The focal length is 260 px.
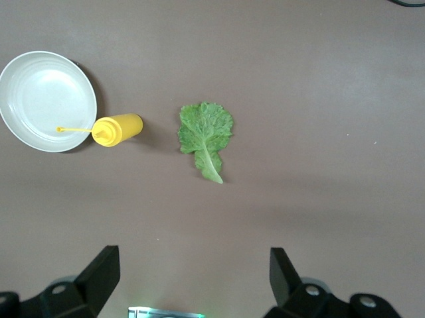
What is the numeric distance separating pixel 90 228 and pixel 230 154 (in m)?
0.373

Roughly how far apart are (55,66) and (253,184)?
0.477 meters

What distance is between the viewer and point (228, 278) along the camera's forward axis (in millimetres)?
630

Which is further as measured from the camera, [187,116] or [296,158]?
[296,158]

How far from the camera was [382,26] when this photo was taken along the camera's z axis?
503 millimetres

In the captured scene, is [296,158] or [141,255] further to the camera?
[141,255]

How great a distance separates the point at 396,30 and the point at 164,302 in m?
0.801

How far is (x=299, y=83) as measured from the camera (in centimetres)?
52.7

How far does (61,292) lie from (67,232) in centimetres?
58.7

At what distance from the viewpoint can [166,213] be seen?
1.944 feet

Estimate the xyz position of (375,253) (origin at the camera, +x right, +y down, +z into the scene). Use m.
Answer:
(0.388, 0.227, 0.615)

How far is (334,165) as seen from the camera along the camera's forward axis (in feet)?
1.857

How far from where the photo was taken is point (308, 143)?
0.555 m

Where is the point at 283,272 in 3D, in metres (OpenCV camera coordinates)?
(0.033, 0.053, 0.120)

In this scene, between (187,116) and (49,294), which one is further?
(187,116)

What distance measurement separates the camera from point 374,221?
0.596 meters

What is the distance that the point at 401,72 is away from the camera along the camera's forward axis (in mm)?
523
